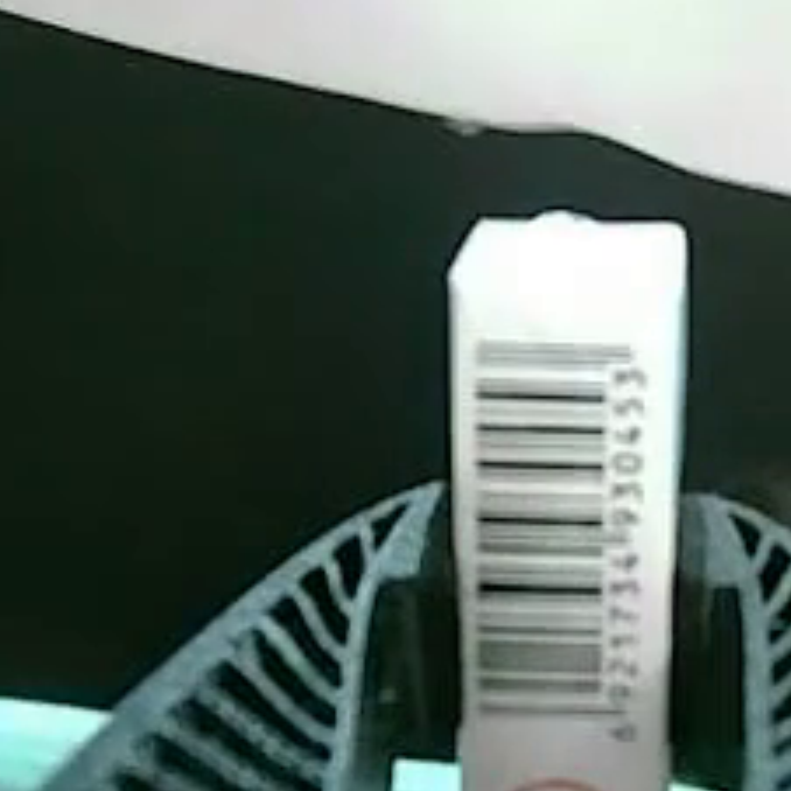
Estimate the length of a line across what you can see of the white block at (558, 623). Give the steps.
Real size ≈ 1.6 cm
Opposite edges: (460, 623), (670, 623)
Apparent size = 670 - 460 = 210 px
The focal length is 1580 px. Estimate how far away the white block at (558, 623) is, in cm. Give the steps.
Depth = focal length × real size / apparent size = 1580 × 1.6 / 210 = 12.0 cm
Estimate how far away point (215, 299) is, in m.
0.545
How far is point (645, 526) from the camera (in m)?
0.122
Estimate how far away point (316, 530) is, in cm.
46.4
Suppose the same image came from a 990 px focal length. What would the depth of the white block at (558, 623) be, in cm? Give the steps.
Depth = focal length × real size / apparent size = 990 × 1.6 / 210 = 7.5 cm
